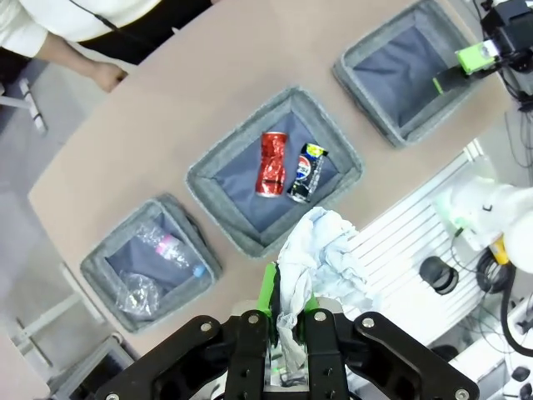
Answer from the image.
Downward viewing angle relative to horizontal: 81 degrees
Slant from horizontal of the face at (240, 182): 1 degree
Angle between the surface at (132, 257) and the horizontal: 1 degree
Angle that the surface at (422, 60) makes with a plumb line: 89 degrees
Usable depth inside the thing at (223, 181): 6.7 centimeters
